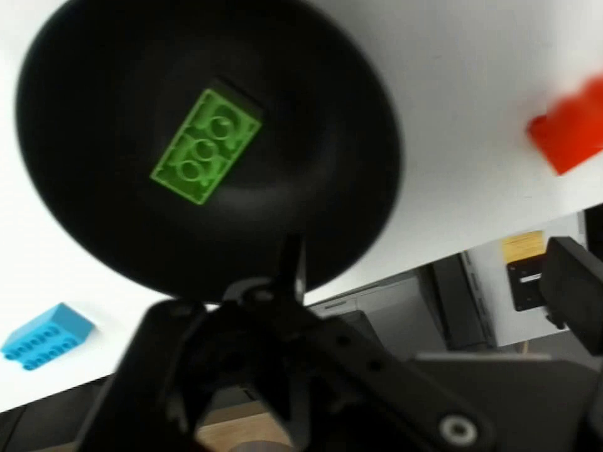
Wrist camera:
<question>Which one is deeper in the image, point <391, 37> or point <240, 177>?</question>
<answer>I think point <240, 177>.</answer>
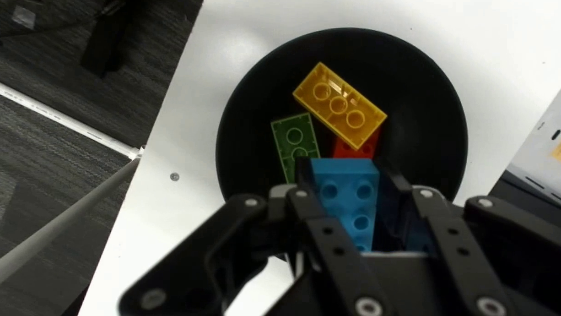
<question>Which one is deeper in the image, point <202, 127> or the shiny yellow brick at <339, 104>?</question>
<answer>I think point <202, 127>.</answer>
